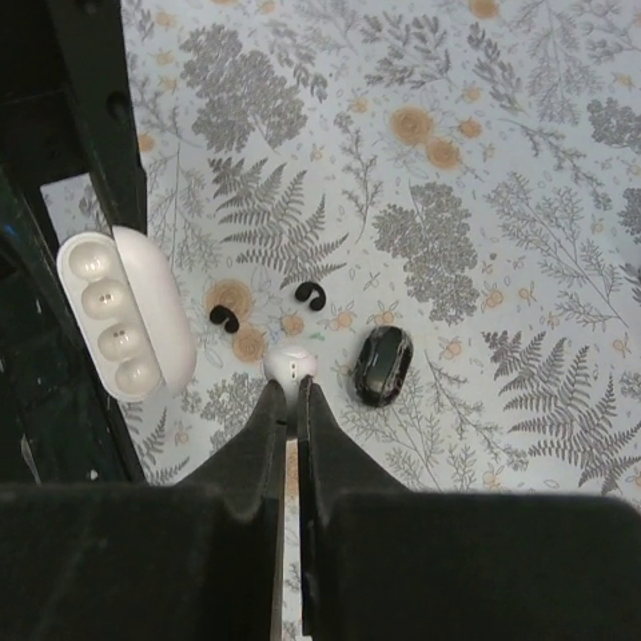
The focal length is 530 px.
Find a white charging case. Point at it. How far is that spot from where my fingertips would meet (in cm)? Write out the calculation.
Where the fingertips would meet: pixel (294, 394), depth ≈ 14.9 cm
White charging case: pixel (119, 286), depth ≈ 19.1 cm
Forward = object depth − fingertip depth = 19.1 − 14.9 = 4.2 cm
Right of the fingertips ≈ -6.4 cm
Down from the fingertips ≈ -3.4 cm
Distance = √(forward² + right² + down²) = √(4.2² + (-6.4)² + (-3.4)²) = 8.4 cm
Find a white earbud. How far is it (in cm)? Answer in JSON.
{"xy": [289, 363], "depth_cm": 14.6}
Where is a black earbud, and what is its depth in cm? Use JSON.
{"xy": [303, 293], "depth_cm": 43.6}
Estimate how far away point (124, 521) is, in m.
0.033
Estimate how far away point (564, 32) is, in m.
0.517
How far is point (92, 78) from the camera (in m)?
0.171
